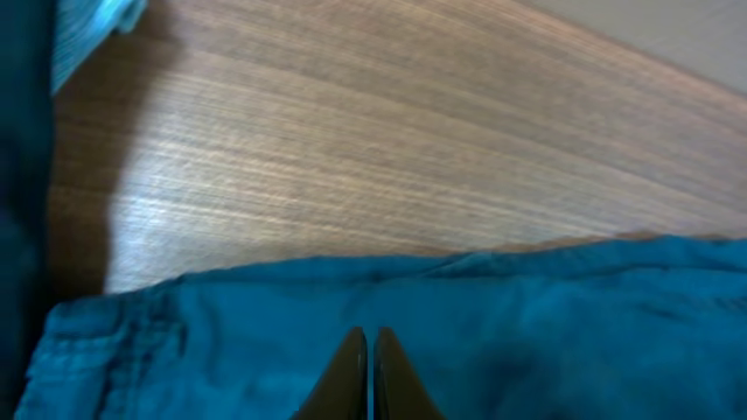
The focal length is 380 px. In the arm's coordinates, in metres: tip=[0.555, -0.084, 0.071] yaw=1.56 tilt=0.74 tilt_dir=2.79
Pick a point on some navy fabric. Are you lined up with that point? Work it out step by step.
Navy fabric: at (592, 331)
Spot straight below the gripper: (321, 325)
Error right in the image ~ 0.152 m
Error up in the image ~ -0.006 m
Image right, in the arm's axes = (cos(yaw), sin(yaw)) = (cos(1.56), sin(1.56)) = (0.011, 1.000)
Image up, in the arm's axes = (-sin(yaw), cos(yaw)) = (-1.000, 0.011)
Move = error right * image right + error up * image up = 0.152 * (0.011, 1.000) + (-0.006) * (-1.000, 0.011) = (0.008, 0.152) m
New position = tip + move = (0.555, -0.084) + (0.008, 0.152) = (0.563, 0.068) m
Length of the move = sqrt(0.008**2 + 0.152**2) = 0.152 m
Lined up (within 0.02 m)? 0.152 >= 0.02, so no
